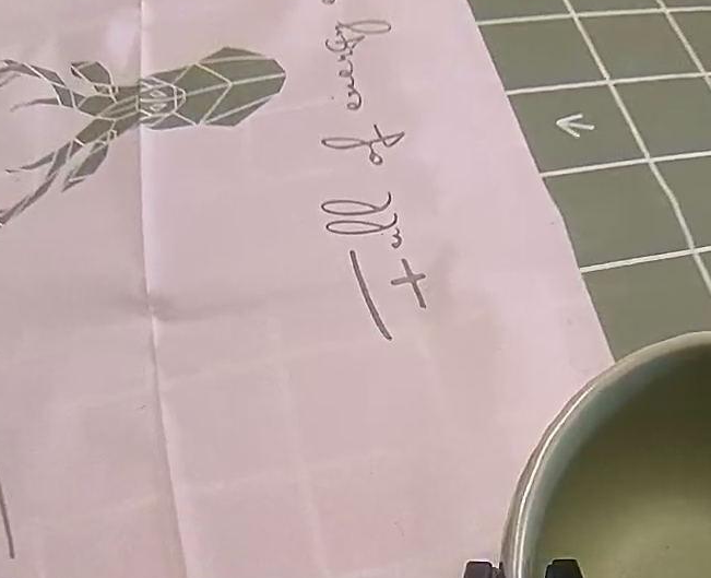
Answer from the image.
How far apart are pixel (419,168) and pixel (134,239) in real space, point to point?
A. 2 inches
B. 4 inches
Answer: B
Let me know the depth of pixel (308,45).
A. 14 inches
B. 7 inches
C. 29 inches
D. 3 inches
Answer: A
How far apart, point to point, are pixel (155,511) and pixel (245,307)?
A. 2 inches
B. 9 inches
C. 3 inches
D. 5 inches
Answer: C
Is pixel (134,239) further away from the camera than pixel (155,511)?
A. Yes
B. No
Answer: A
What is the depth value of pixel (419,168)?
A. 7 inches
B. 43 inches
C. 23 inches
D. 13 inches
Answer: D
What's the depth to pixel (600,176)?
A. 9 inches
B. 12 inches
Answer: B
